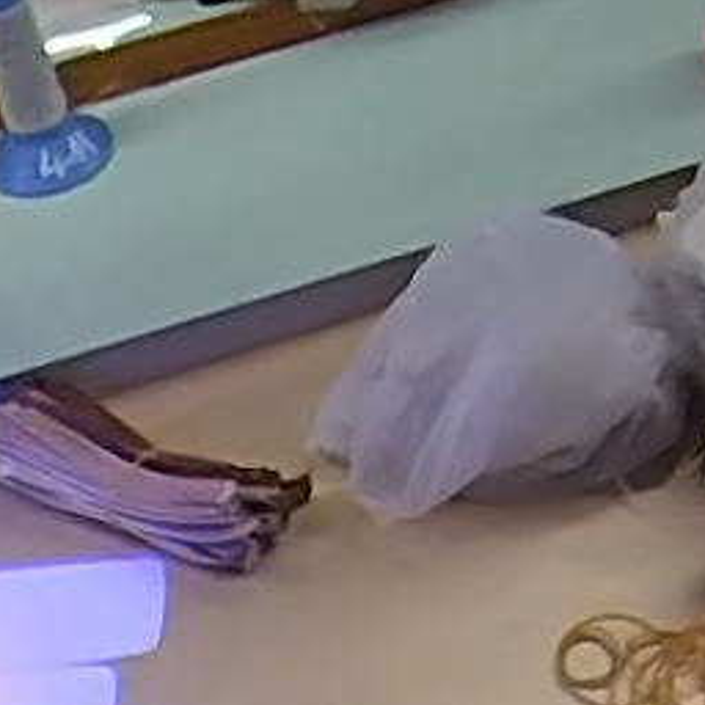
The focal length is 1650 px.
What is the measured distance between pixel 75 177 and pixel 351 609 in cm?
31.0

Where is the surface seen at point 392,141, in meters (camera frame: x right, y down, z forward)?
(0.021, -0.113, 0.888)

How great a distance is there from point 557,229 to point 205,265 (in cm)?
26.2

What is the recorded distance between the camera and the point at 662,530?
2.202 feet

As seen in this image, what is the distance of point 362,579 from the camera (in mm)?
676

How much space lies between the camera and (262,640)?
0.66 meters

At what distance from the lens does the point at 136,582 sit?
0.69 meters

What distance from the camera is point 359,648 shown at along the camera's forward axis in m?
0.65

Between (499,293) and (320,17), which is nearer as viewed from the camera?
(499,293)

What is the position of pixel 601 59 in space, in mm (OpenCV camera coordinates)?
(133, -157, 890)

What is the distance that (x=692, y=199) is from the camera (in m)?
0.70

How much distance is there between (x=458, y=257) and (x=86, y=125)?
0.28 meters

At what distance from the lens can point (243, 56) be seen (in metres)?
0.91

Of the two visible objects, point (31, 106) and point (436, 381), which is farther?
point (31, 106)

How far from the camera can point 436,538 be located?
2.248ft

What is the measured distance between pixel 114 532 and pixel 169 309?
0.598 feet

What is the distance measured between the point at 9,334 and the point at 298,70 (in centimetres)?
21.5

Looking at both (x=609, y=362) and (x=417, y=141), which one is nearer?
(x=609, y=362)

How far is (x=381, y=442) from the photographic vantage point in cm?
69.4

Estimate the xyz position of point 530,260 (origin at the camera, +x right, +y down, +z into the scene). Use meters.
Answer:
(0.069, -0.036, 0.643)

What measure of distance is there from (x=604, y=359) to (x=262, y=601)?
170mm
